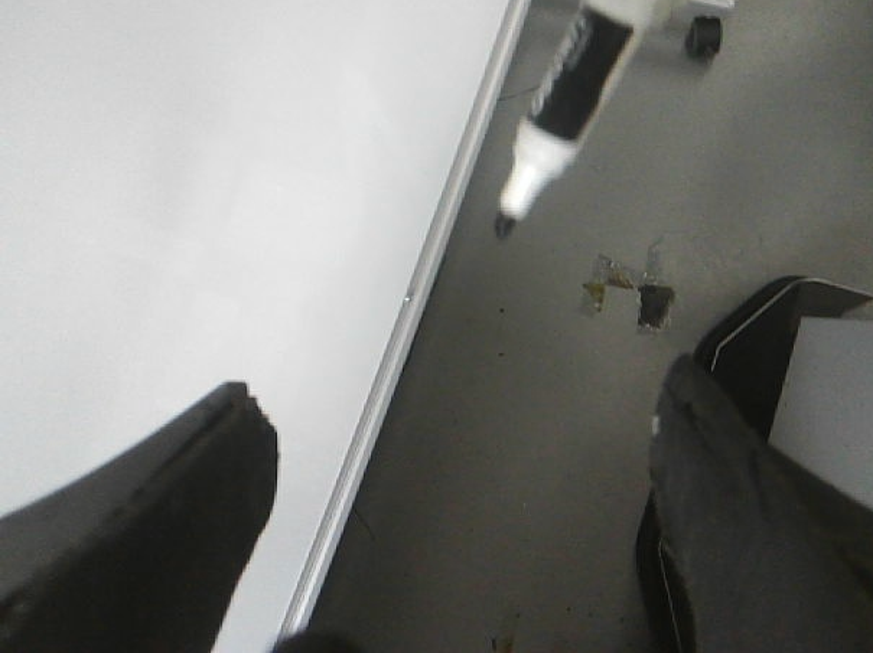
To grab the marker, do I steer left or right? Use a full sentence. Horizontally, the marker is offset from the gripper to the right.
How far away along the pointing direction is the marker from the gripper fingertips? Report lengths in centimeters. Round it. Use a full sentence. The axial distance from the jaws to the marker is 6 centimeters.
